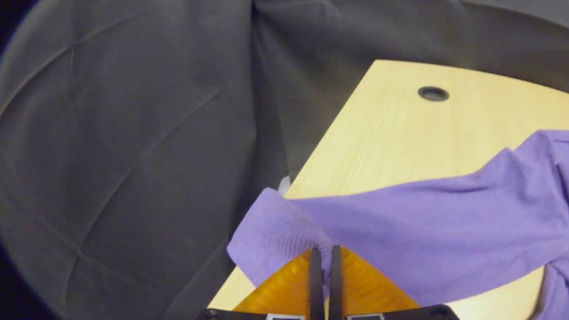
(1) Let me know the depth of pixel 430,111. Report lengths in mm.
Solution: 330 mm.
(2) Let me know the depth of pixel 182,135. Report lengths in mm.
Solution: 665 mm.
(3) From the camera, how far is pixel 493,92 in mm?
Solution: 314 mm.
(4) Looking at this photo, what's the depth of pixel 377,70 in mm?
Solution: 483 mm.
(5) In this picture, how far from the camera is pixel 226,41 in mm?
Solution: 678 mm.
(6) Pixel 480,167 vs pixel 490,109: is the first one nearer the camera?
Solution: Yep.
